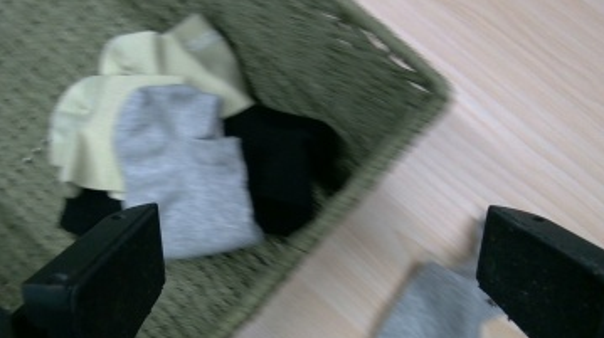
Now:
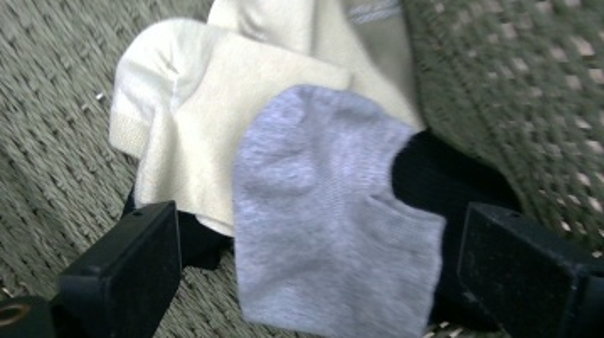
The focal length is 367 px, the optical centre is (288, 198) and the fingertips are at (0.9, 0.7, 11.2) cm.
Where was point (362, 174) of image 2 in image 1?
[196, 131]
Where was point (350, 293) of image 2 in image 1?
[206, 210]
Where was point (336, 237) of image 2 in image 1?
[186, 173]
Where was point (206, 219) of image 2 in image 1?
[114, 193]
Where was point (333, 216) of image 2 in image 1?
[183, 161]
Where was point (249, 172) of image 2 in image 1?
[119, 144]
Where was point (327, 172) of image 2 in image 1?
[172, 135]
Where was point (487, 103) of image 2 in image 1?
[299, 79]
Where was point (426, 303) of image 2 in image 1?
[243, 195]
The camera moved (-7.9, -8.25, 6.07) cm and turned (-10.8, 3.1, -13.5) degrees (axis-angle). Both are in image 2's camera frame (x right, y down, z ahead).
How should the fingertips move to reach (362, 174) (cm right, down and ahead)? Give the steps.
Match in image 1: (196, 131)
Lens distortion: small
Without the rotation = (196, 131) rotated by (10.8, -3.1, 13.5) degrees = (197, 31)
Disparity in x = 197 − 362 = -165 px
Pixels from centre = 197 − 288 = -91 px
Depth = (focal length × move right − pixels from centre × move ahead) ÷ disparity = (367 × (-7.9) − (-91) × 6.07) ÷ (-165) = (-2899.3 − (-552.37)) ÷ (-165) = -2346.93 ÷ (-165) = 14.2 cm
Right of the camera = (x − centre x) × depth ÷ focal length = (362 − 288) × 14.2 ÷ 367 = 2.9 cm
Down from the camera = (y − centre y) × depth ÷ focal length = (174 − 198) × 14.2 ÷ 367 = -0.9 cm
From the fingertips = (right, down, depth) − fingertips = (2.9, -0.9, 14.2) − (0.9, 0.7, 11.2) = (2.0, -1.6, 3.0) cm
Between the fingers? no
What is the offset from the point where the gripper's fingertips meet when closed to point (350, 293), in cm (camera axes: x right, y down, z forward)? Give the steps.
Match in image 1: (206, 210)
Lens distortion: small
Without the rotation = (206, 210) rotated by (10.8, -3.1, 13.5) degrees = (191, 118)
Disparity in y = 118 − 293 = -175 px
Pixels from centre = 118 − 198 = -80 px
Depth = (focal length × move down − pixels from centre × move ahead) ÷ disparity = (367 × (-8.25) − (-80) × 6.07) ÷ (-175) = (-3027.75 − (-485.6)) ÷ (-175) = -2542.15 ÷ (-175) = 14.5 cm
Right of the camera = (x − centre x) × depth ÷ focal length = (350 − 288) × 14.5 ÷ 367 = 2.4 cm
Down from the camera = (y − centre y) × depth ÷ focal length = (293 − 198) × 14.5 ÷ 367 = 3.8 cm
From the fingertips = (right, down, depth) − fingertips = (2.4, 3.8, 14.5) − (0.9, 0.7, 11.2) = (1.5, 3.1, 3.3) cm
Between the fingers? no
